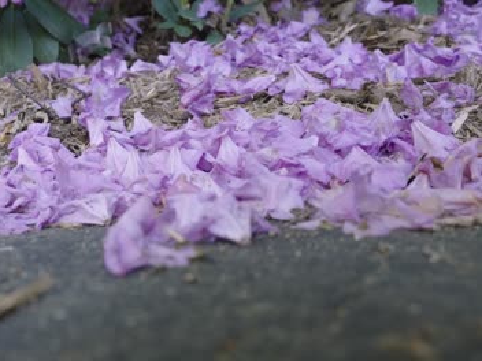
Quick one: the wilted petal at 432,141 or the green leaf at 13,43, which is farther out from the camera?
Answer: The green leaf.
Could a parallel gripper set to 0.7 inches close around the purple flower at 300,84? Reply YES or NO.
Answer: NO.
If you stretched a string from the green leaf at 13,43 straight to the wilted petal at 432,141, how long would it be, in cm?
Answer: 53.3 centimetres.
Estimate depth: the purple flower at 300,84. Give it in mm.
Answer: 923 millimetres.
